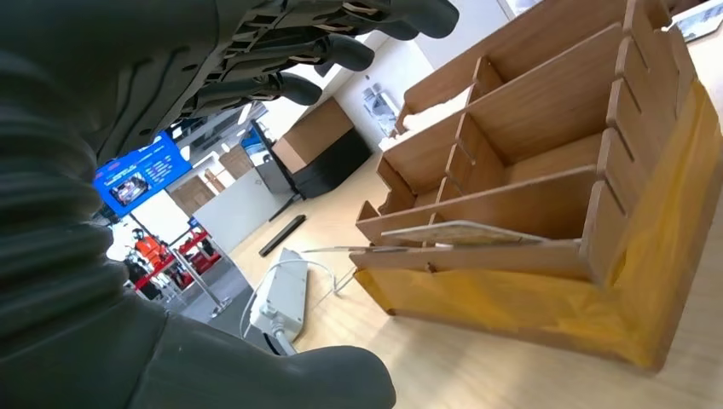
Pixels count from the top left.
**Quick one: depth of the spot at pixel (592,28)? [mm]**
220 millimeters

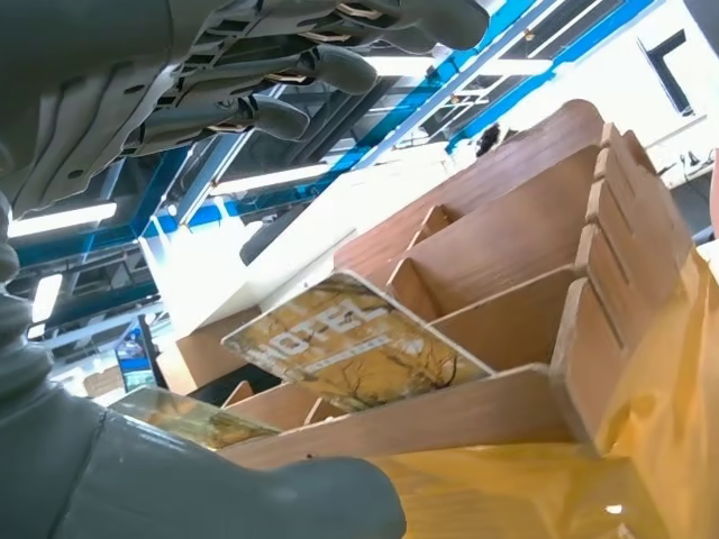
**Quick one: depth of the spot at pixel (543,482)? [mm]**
107 millimeters

